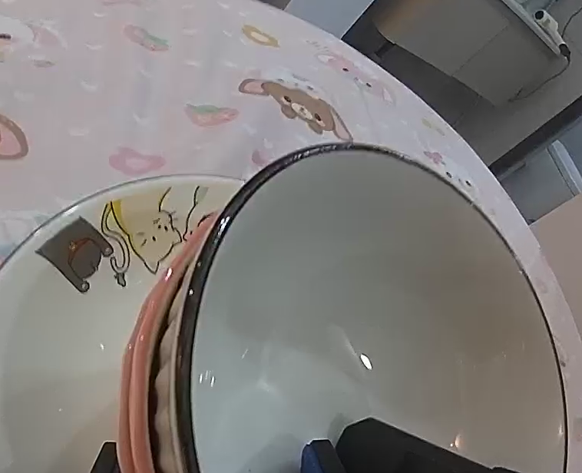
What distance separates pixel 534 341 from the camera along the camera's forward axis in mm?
126

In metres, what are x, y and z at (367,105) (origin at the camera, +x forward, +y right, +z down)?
(0.407, 0.070, -0.118)

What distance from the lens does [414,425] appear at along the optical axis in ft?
0.445

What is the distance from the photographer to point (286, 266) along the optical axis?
11.7 centimetres

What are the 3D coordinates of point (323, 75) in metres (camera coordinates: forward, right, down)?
(0.394, 0.031, -0.140)

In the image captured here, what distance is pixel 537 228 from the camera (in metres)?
0.645

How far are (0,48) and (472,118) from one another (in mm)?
2293

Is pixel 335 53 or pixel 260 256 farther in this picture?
pixel 335 53

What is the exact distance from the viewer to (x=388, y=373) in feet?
0.449

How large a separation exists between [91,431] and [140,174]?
5.17 inches

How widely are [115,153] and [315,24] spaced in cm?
139.9

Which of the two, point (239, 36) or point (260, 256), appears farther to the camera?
point (239, 36)

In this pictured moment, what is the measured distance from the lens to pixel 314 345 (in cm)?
12.8

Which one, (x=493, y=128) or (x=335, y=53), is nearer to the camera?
(x=335, y=53)

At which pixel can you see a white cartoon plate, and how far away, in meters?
[36,397], 0.120 meters

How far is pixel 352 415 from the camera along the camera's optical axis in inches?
5.19

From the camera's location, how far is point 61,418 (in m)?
0.126
